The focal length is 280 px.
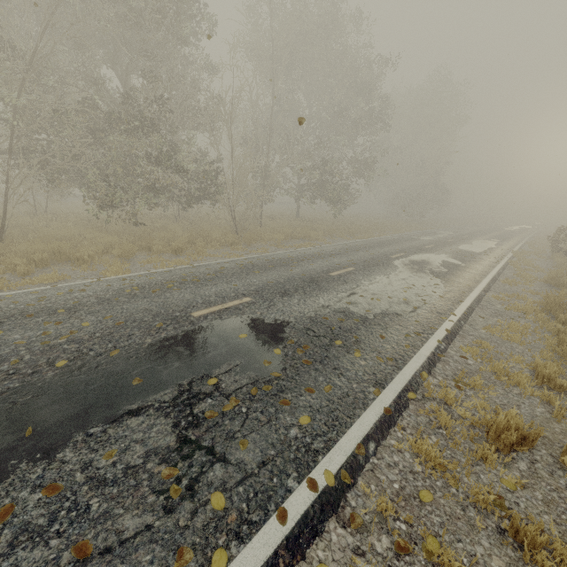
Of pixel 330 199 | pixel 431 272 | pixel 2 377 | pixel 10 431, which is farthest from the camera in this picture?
pixel 330 199

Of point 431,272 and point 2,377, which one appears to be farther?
point 431,272

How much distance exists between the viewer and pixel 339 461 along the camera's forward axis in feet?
9.56

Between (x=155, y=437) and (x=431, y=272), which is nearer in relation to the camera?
(x=155, y=437)

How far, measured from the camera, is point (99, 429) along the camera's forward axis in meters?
2.93

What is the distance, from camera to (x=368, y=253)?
13.1 metres

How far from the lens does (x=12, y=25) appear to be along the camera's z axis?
11422 mm

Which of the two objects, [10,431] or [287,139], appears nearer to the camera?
[10,431]

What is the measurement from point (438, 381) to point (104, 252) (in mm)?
11833

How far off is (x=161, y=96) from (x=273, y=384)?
39.6 ft

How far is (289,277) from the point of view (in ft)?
27.8

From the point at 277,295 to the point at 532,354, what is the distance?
5434 millimetres

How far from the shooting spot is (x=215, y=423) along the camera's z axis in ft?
10.4

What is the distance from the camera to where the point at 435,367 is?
16.1 feet

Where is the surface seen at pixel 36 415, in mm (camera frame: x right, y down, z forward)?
(-2611, 1402, 3000)

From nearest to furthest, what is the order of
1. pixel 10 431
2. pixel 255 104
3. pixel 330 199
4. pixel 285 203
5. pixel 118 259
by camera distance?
pixel 10 431, pixel 118 259, pixel 255 104, pixel 330 199, pixel 285 203

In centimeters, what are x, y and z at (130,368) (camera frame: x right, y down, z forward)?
(-208, 116, 386)

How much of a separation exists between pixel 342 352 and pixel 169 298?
392 cm

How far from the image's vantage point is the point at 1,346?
13.4 feet

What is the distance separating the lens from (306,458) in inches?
114

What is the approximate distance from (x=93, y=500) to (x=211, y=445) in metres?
1.01

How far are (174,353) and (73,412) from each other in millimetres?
1410

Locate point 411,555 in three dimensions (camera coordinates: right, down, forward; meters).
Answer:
(1.05, 2.23, 2.32)
